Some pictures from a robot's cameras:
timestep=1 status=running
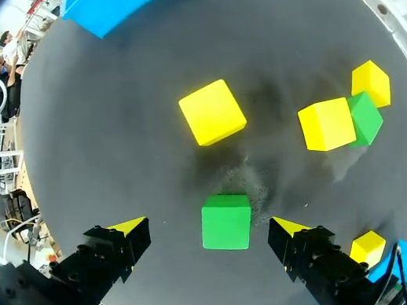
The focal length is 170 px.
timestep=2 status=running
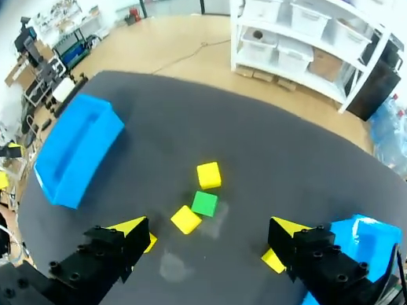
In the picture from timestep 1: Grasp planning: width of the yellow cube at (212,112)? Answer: 30 mm.
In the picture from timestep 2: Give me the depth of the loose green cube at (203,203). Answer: 221 mm.
